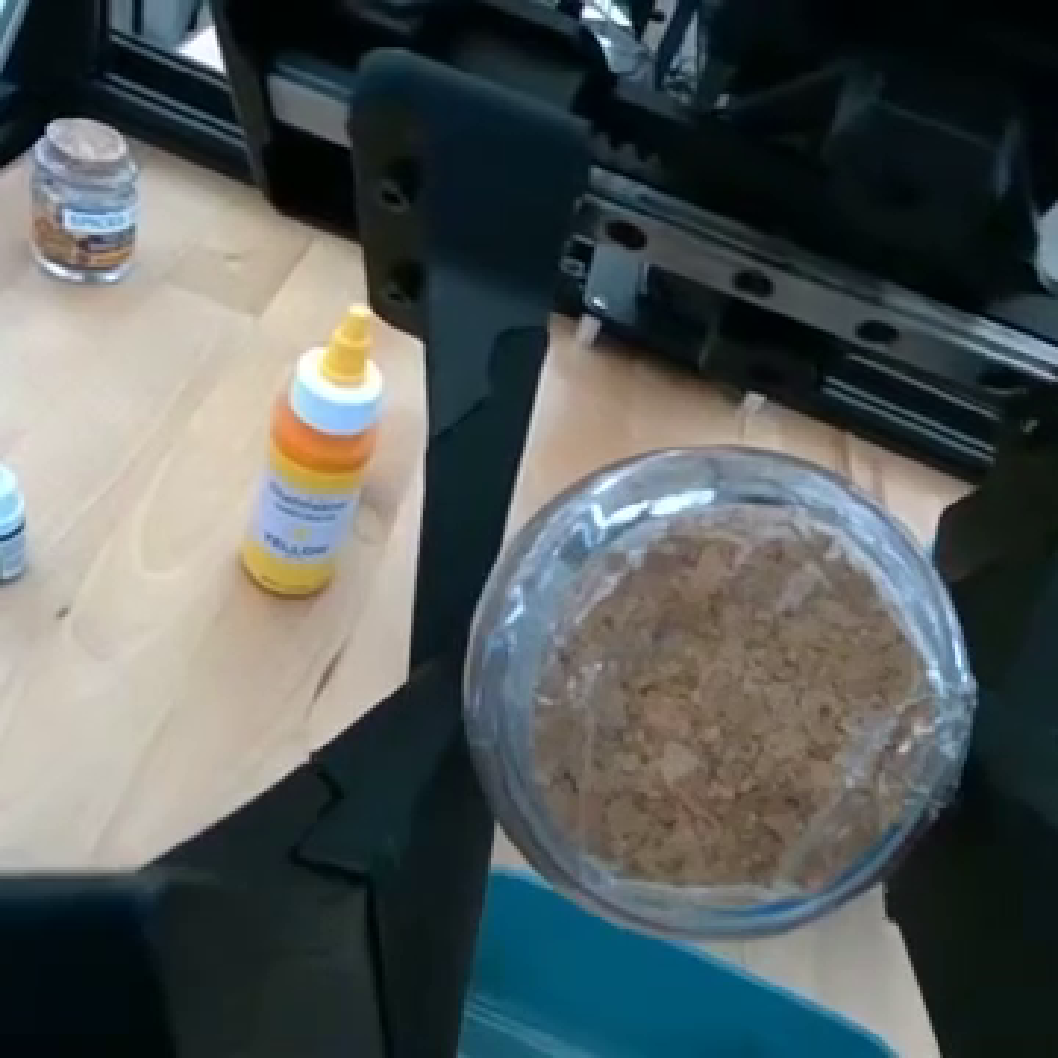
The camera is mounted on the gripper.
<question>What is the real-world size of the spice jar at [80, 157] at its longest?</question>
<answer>The real-world length of the spice jar at [80, 157] comes to approximately 6.7 cm.</answer>
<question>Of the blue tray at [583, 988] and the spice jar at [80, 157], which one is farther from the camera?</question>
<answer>In this photo, of the spice jar at [80, 157] and the blue tray at [583, 988], the more distant one is the spice jar.</answer>
